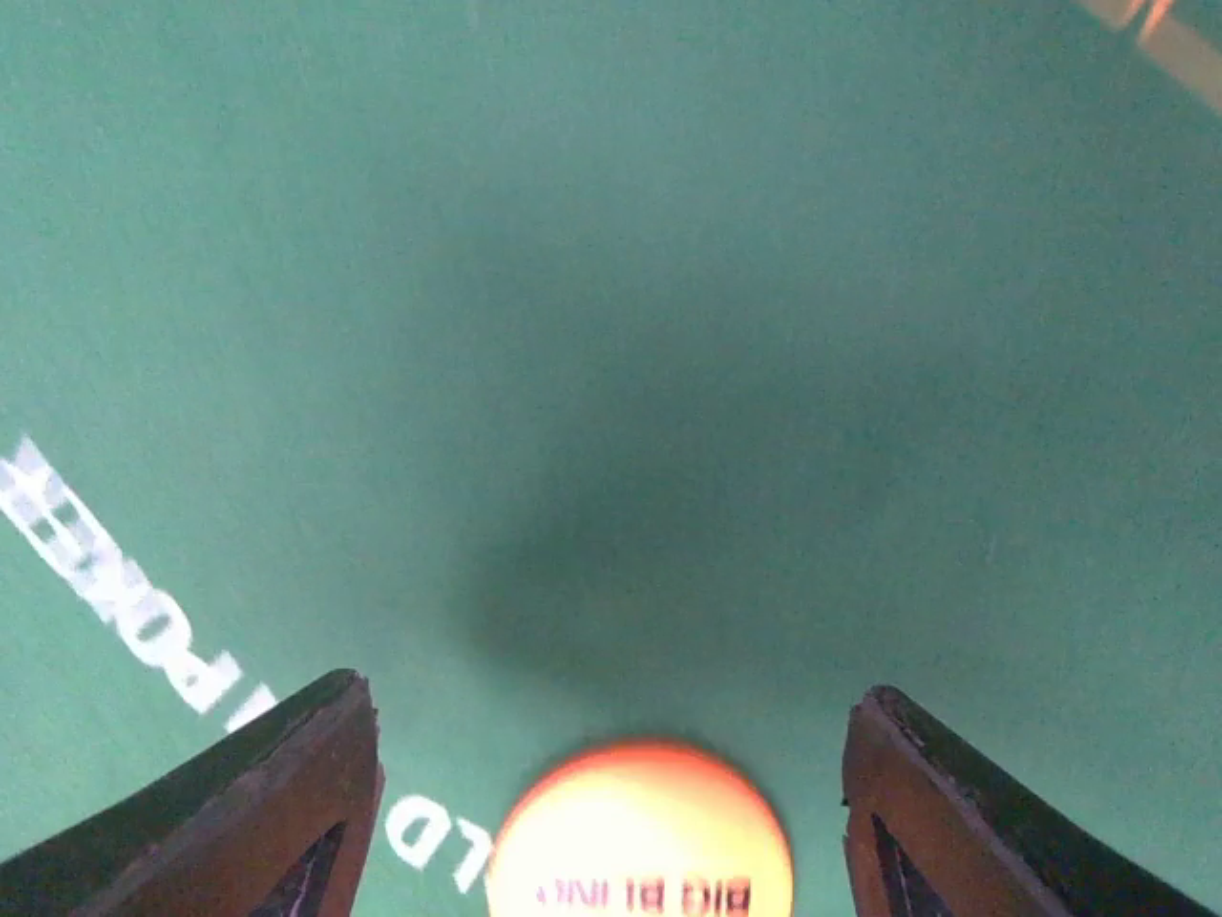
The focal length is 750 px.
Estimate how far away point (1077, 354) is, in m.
0.115
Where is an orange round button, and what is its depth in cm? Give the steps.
Location: (640, 835)
Opposite edges: (501, 828), (781, 828)
Size in the image = 781 - 501 = 280 px
Real size ≈ 4.5 cm
Depth = focal length * real size / size in the image = 750 * 4.5 / 280 = 12.1 cm
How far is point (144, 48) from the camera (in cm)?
10.7
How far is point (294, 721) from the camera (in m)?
0.074
